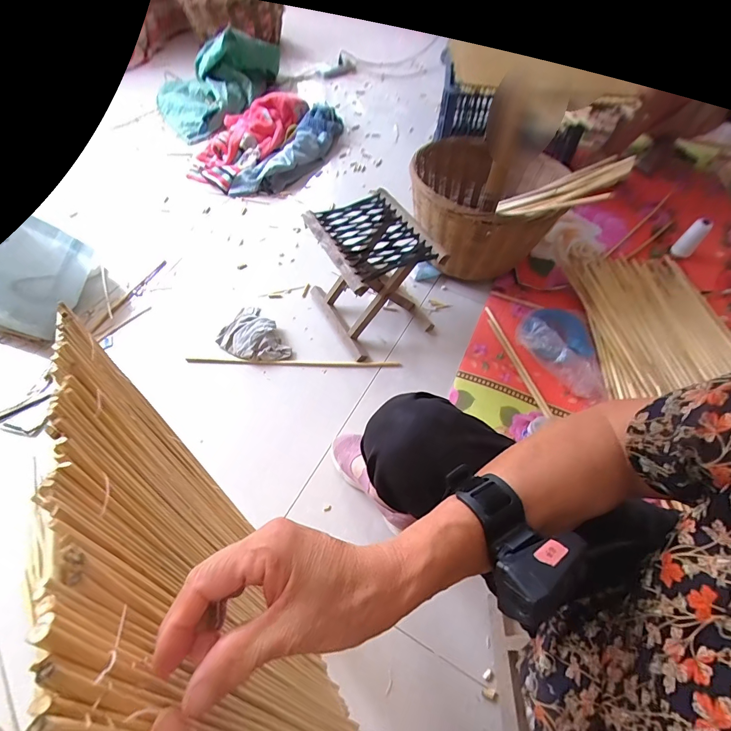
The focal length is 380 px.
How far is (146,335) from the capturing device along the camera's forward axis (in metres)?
0.962

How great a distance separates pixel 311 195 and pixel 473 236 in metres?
0.679

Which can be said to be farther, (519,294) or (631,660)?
(519,294)

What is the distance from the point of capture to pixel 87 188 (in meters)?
1.224

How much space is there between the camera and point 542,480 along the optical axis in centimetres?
28.0

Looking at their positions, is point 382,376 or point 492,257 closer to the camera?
point 382,376

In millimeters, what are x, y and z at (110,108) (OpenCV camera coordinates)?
(-1017, -1023, 1508)

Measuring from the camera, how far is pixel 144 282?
1.054 m

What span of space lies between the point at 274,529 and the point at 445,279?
99.7cm

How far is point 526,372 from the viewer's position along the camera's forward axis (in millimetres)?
930

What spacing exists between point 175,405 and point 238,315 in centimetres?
27.7

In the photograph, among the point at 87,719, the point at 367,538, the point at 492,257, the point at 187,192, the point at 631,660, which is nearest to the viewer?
the point at 87,719

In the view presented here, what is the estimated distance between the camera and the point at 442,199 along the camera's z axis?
0.859 metres

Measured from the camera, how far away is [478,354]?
3.154 feet

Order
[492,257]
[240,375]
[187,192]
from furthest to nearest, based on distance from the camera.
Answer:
[187,192], [492,257], [240,375]

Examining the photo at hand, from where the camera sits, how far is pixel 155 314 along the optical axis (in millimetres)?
1009

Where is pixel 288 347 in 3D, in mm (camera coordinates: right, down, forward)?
(-192, -45, 942)

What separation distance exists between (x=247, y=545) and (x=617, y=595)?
0.320m

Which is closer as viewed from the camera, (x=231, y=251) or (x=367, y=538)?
(x=367, y=538)

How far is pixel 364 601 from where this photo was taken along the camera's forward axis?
20.8 centimetres

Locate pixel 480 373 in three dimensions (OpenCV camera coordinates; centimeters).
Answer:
(28.3, 1.9, 93.2)

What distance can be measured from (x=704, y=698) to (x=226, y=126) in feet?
5.564

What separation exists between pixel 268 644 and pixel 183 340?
89.0 cm
